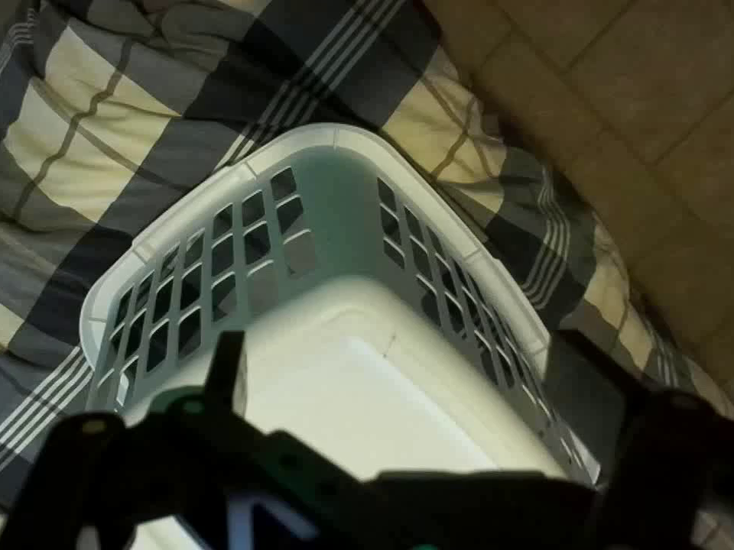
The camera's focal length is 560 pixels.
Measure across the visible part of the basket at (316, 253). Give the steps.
True size: about 46.5 cm
Edge pixels: (88, 294), (528, 303)
Size in the image = sqrt((528 - 88)^2 + (303 - 294)^2) = 440 px
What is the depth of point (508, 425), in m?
0.373
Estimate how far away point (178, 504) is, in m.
0.115
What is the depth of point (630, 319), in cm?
65.3
